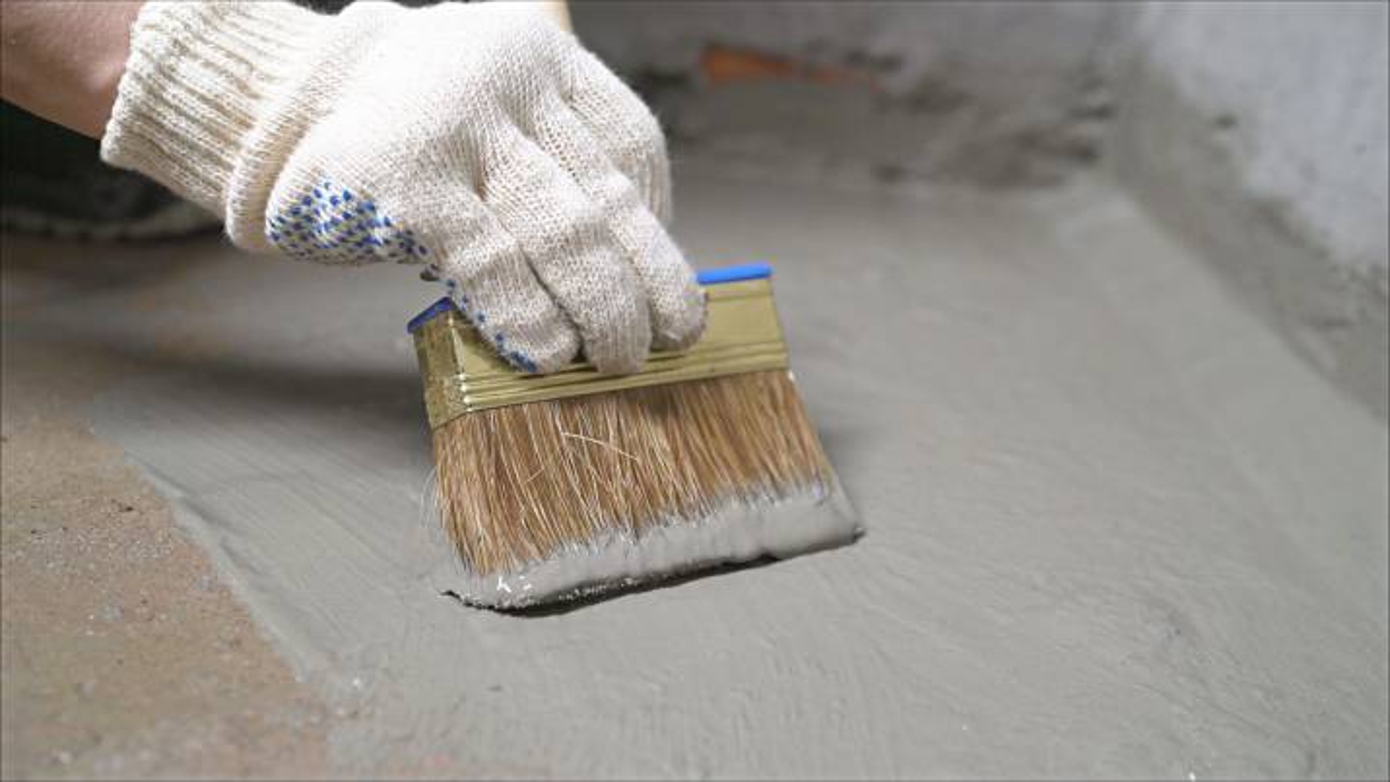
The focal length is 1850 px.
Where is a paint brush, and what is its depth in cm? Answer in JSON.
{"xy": [626, 458], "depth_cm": 58.5}
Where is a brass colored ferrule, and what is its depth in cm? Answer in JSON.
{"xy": [507, 385], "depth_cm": 57.7}
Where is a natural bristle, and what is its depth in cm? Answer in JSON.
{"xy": [618, 464], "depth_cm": 58.4}
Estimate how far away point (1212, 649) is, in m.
0.586
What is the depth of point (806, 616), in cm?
56.8
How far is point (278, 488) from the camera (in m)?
0.589
